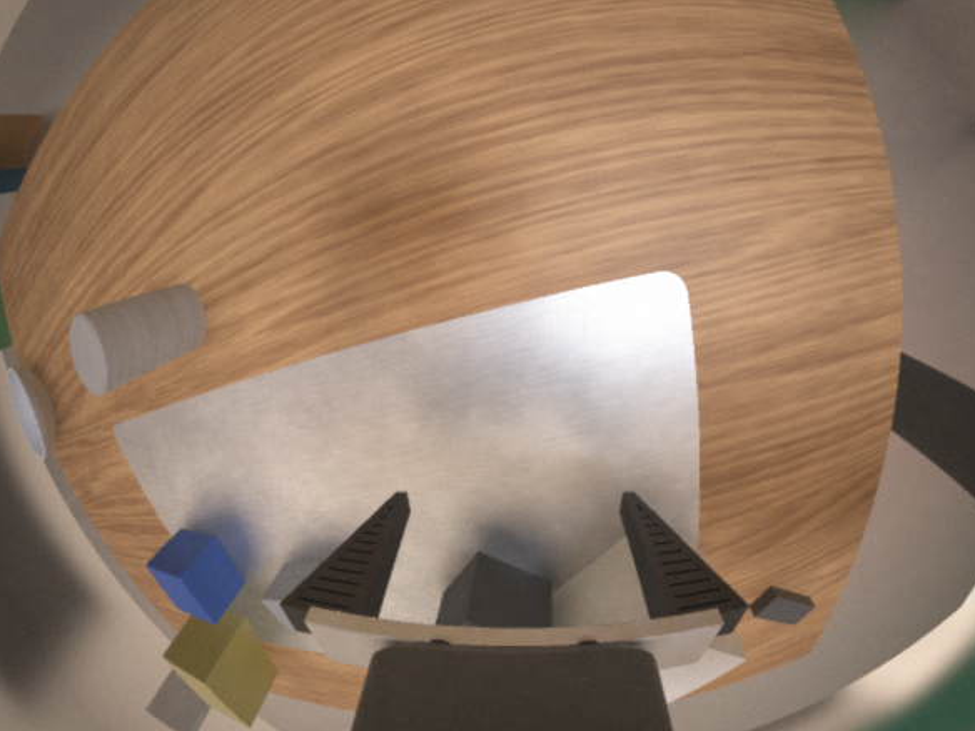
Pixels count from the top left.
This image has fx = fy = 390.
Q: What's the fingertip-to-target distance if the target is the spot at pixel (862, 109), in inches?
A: Approx. 9.5 inches.
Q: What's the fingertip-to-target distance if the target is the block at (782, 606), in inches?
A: Approx. 8.7 inches.
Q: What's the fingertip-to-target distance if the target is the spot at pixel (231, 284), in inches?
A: Approx. 6.4 inches.
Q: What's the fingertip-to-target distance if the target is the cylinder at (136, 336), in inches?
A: Approx. 6.8 inches.
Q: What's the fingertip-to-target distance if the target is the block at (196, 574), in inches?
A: Approx. 9.3 inches.
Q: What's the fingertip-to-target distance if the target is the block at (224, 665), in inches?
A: Approx. 12.8 inches.
